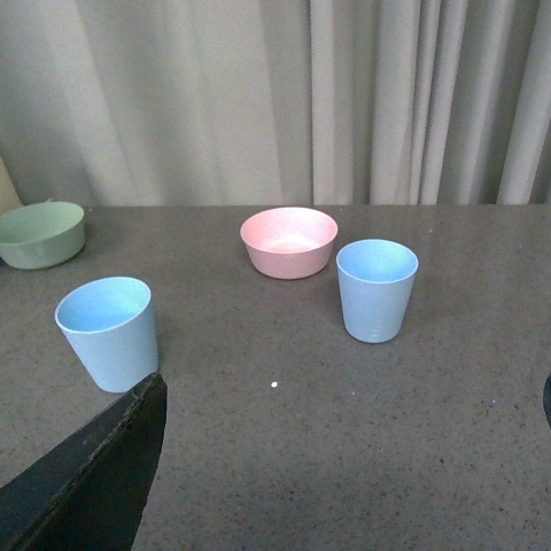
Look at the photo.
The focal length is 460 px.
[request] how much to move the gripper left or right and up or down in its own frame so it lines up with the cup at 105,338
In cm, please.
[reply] 17.6 to the left; 15.0 down
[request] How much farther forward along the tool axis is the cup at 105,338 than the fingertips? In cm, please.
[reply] 21.3
